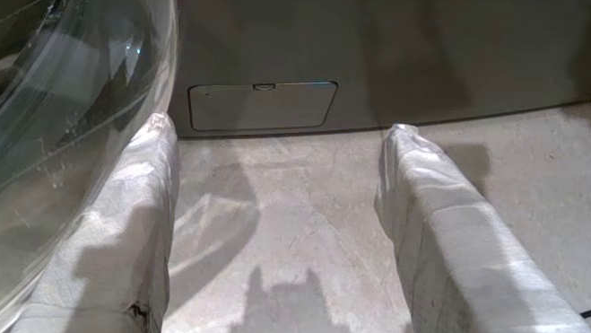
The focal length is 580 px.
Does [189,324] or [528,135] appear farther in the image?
[528,135]

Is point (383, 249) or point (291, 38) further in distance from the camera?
point (383, 249)

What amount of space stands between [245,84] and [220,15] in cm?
12.2

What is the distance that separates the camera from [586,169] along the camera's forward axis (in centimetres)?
79.3

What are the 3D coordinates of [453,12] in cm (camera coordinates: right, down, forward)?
(14.0, -14.0, 54.6)

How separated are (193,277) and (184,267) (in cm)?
1.6

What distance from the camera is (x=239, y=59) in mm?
570

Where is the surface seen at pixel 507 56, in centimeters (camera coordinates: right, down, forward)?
(22.1, -11.7, 64.5)

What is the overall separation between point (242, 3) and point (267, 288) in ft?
1.126

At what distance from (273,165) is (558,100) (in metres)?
0.374

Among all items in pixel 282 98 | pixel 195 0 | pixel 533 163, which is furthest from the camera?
pixel 533 163

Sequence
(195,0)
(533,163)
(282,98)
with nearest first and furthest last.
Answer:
(195,0) < (282,98) < (533,163)

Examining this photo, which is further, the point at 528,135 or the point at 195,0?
the point at 528,135

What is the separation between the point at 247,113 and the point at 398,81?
0.173 meters

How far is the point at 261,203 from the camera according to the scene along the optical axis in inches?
28.45

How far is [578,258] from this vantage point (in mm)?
745

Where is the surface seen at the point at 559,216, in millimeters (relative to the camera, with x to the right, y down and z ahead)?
(325, 63, 764)

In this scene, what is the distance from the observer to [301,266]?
2.296 ft

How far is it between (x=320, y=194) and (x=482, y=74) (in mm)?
232

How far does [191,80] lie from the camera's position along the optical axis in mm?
593

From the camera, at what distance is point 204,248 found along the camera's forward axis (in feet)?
2.271

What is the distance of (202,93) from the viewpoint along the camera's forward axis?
2.049 feet

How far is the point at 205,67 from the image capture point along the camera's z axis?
0.576 m
